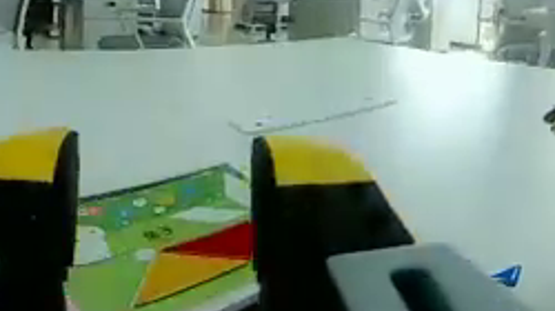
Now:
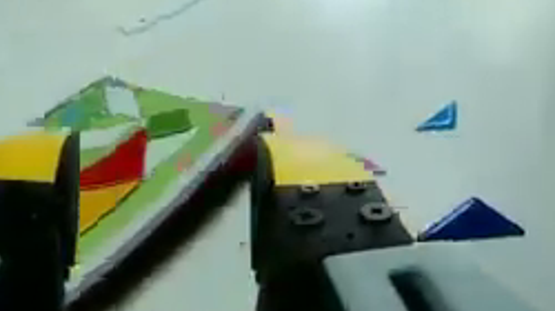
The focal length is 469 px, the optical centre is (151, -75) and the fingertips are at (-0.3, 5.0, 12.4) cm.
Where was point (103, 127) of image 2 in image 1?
[217, 208]
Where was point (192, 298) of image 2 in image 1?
out of view
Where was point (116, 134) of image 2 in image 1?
[230, 217]
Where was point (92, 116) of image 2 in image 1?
[208, 196]
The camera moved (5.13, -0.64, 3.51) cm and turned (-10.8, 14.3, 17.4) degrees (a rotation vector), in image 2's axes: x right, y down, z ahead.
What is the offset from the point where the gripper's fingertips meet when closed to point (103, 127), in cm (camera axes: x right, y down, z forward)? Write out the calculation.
Same point in image 1: (217, 208)
Lens distortion: too large to triangulate
Estimated depth ~ 33.9 cm
Right of the camera ~ -3.8 cm
Down from the camera ~ 15.7 cm
From the fingertips = (right, down, depth) - fingertips = (-3.8, 15.7, 33.9) - (-0.3, 5.0, 12.4) = (-3.5, 10.7, 21.5) cm
Between the fingers? no
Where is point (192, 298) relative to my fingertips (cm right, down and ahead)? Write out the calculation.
Same point in image 1: out of view, so can't triangulate
Estimated depth ~ 18.1 cm
Right of the camera ~ 2.0 cm
Down from the camera ~ 18.9 cm
From the fingertips = (right, down, depth) - fingertips = (2.0, 18.9, 18.1) - (-0.3, 5.0, 12.4) = (2.3, 13.9, 5.7) cm
Between the fingers? no
